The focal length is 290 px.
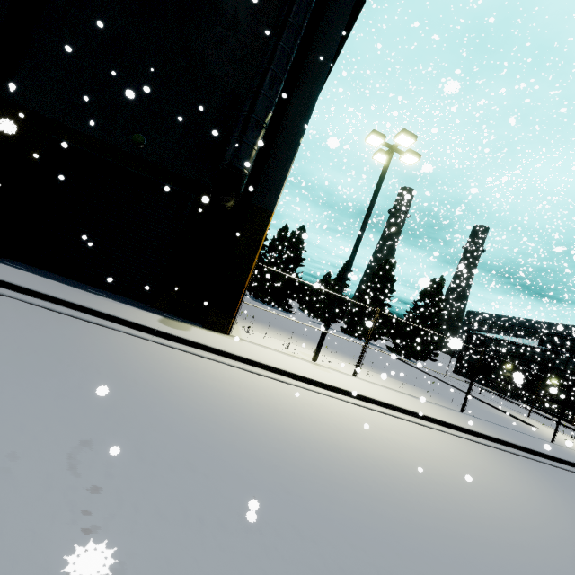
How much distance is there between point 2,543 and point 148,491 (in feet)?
3.71

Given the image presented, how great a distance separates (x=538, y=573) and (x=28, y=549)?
6212mm

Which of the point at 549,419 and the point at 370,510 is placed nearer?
the point at 370,510

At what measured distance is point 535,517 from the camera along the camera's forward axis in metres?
5.86

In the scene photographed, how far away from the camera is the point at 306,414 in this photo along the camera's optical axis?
6.71 m

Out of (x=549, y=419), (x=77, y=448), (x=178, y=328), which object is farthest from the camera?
(x=549, y=419)

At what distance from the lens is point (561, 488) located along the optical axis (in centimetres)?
844

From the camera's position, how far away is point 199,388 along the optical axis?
233 inches

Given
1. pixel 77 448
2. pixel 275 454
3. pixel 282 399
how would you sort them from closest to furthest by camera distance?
1. pixel 77 448
2. pixel 275 454
3. pixel 282 399

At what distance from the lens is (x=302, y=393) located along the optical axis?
8117mm

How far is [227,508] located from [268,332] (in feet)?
43.2

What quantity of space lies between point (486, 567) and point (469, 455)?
5234mm

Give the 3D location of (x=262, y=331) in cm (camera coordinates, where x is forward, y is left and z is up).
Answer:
(1594, 137, -247)

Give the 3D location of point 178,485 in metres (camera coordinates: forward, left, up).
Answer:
(3.22, 1.22, -2.22)

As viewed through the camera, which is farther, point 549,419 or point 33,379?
point 549,419

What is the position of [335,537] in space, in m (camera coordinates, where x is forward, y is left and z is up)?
(3.34, -0.56, -2.90)

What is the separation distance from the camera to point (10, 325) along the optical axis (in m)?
5.59

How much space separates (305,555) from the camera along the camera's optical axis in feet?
9.64

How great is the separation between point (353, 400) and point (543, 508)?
4.72m

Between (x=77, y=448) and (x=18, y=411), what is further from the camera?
(x=18, y=411)

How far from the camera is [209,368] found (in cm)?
734

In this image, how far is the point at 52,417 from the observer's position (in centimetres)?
355

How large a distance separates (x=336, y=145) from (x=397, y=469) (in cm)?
598
